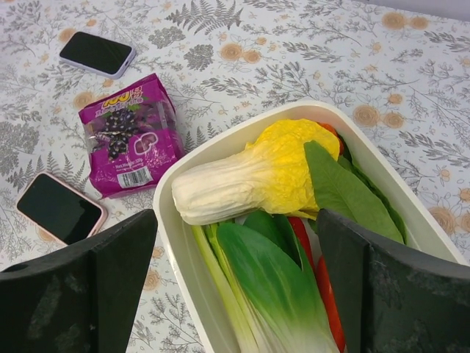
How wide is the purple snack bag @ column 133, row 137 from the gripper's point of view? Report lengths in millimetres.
136 mm
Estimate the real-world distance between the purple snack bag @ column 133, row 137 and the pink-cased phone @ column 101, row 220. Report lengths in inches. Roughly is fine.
5 in
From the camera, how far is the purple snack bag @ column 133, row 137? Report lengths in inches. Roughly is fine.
16 in
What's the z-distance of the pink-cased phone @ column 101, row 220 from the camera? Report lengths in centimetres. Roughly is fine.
44 cm
